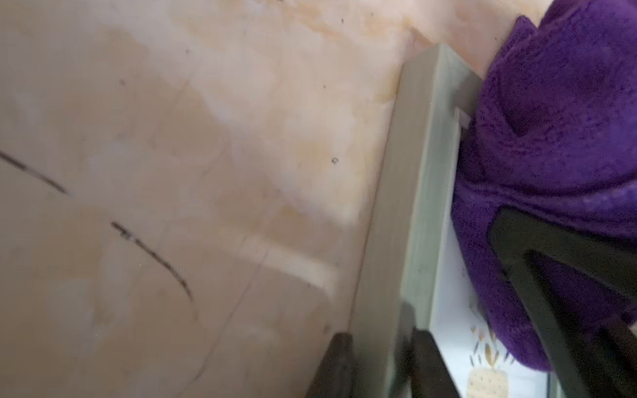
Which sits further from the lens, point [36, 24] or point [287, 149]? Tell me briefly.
Given point [287, 149] and point [36, 24], the farther one from the lens is point [287, 149].
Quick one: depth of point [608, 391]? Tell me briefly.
The z-distance from the camera to point [608, 391] is 3.5 inches.
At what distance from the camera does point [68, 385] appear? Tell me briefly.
From where the picture was taken, point [68, 385] is about 3.0 inches away.
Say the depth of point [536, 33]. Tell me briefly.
Seen from the camera, point [536, 33] lies at a depth of 3.5 inches.
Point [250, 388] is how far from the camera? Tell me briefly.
The z-distance from the camera to point [250, 388] is 3.7 inches.
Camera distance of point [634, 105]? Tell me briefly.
The range from the camera to point [634, 105] is 2.8 inches.
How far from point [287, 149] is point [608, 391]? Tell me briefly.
The 3D distance between point [608, 391] and point [287, 149] comes to 4.6 inches.
